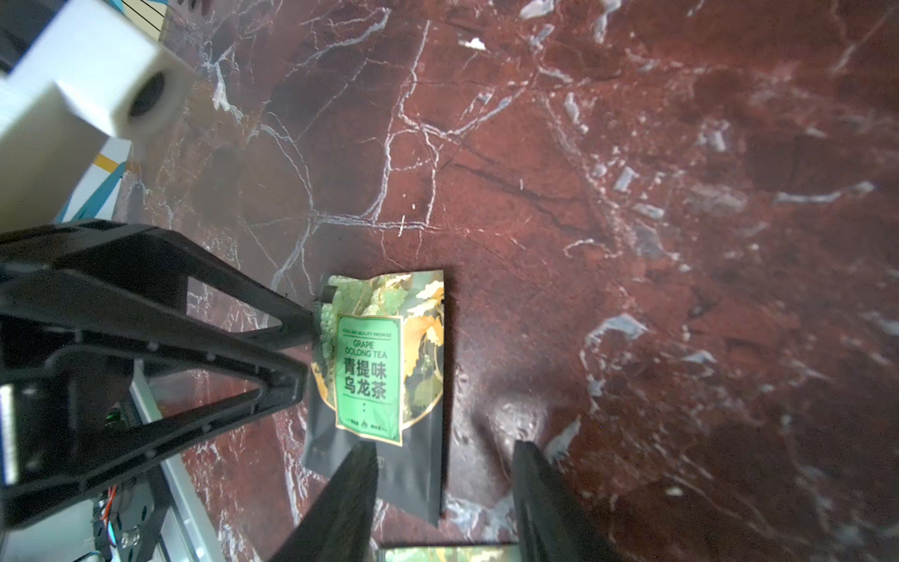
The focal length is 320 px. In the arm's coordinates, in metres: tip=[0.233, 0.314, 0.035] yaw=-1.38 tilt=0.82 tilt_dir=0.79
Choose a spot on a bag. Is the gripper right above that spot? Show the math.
Bag: at (376, 395)
Going straight down, the gripper lands at: (479, 436)
Gap right in the picture: about -0.046 m
Gap up in the picture: about 0.011 m
Picture right, in the arm's axes = (cos(yaw), sin(yaw)) = (cos(-1.38), sin(-1.38)) = (0.190, -0.982)
Picture up, in the arm's axes = (-sin(yaw), cos(yaw)) = (0.982, 0.190)
Move = gap right * picture right + gap up * picture up = -0.046 * (0.190, -0.982) + 0.011 * (0.982, 0.190) = (0.002, 0.047) m
Goal = tip + move = (0.233, 0.314) + (0.002, 0.047) = (0.235, 0.361) m
Distance to move = sqrt(0.002^2 + 0.047^2) = 0.047 m
Lined up (within 0.02 m)? 0.047 >= 0.02, so no
